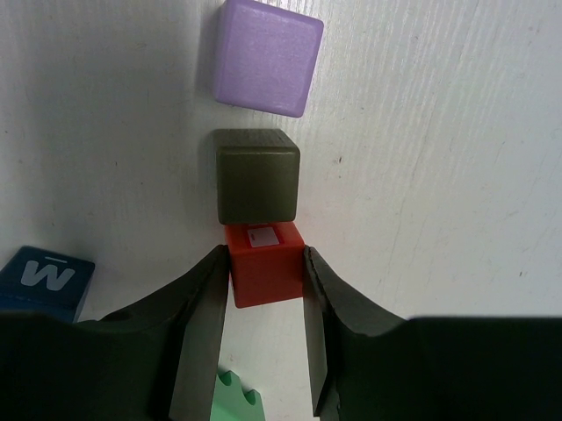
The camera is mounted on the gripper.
The remaining forward travel before the fingers are even with the green brick at (x=258, y=160) is 0.7 centimeters.
The TCP must translate sideways to align with the blue brick at (x=44, y=281), by 8.5 centimeters left.
Measured from the fingertips, the red cube is 1.6 centimeters away.
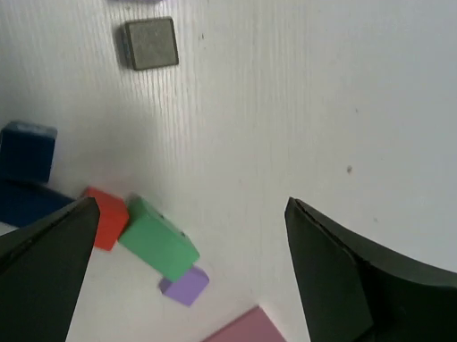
The remaining forward travel before the fingers are even with the blue cube at (x=25, y=152) is 5.4 centimeters.
The TCP must translate sideways to align with the red cube at (x=113, y=221), by 5.6 centimeters left.
Measured from the fingertips, the green block is 10.9 centimeters away.
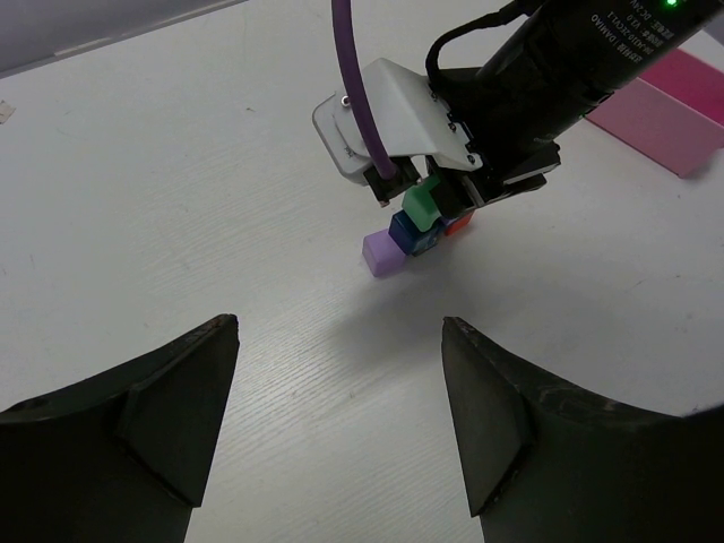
The remaining forward travel before the fingers are even with the purple block at (x=382, y=255) is 18.3 centimeters.
The TCP must translate sideways to align with the green block at (x=419, y=204), by 5.6 centimeters right.
